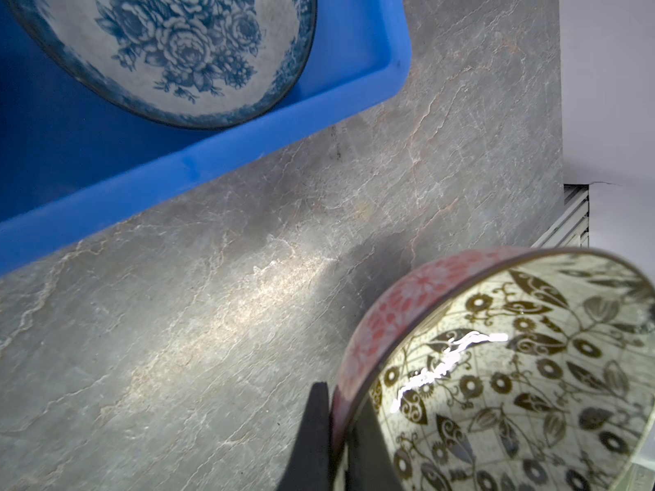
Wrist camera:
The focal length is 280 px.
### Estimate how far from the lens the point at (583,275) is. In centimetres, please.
8.5 cm.

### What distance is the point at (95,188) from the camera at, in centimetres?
8.3 cm.

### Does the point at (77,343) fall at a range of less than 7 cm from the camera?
No.

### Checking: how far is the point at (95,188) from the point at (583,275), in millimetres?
151 mm.

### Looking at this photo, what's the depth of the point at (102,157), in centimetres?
15.3 cm.

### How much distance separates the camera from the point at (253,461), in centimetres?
24.8 cm.

